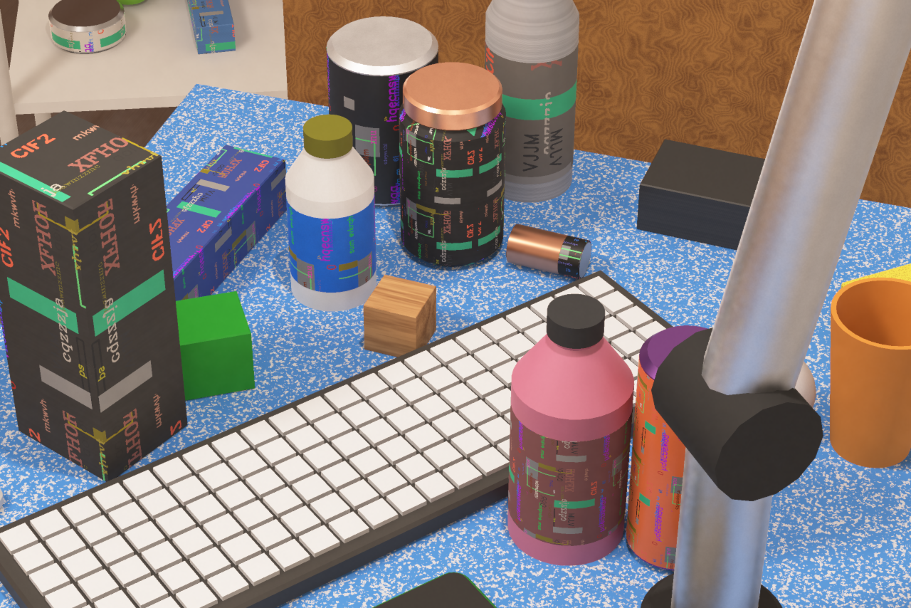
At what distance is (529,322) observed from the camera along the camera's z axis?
1276 millimetres

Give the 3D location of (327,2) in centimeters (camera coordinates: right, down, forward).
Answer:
(-10.5, -24.7, 169.7)

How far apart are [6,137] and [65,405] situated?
1.15m

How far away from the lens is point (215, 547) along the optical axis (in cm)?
111.6

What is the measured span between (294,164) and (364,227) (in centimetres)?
5.8

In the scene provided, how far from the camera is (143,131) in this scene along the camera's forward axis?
273.4 cm

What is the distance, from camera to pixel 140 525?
1133 millimetres

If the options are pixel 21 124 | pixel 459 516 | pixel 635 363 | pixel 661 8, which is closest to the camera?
pixel 459 516

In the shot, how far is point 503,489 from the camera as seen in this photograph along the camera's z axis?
3.825 ft

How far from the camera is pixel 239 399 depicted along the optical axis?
4.074ft

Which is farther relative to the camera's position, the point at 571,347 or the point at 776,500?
the point at 776,500

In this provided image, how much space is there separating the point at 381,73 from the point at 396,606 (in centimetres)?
39.5

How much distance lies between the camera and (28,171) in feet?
3.59

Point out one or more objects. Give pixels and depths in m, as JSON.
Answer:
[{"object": "bottle", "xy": [331, 218], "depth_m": 1.269}, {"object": "battery", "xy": [549, 251], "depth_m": 1.329}]

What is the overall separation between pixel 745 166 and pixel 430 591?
42.4 centimetres

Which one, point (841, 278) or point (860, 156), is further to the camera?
point (841, 278)

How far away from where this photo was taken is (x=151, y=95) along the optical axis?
2257mm

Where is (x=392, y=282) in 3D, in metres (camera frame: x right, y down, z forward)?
(-0.039, -0.013, 1.279)
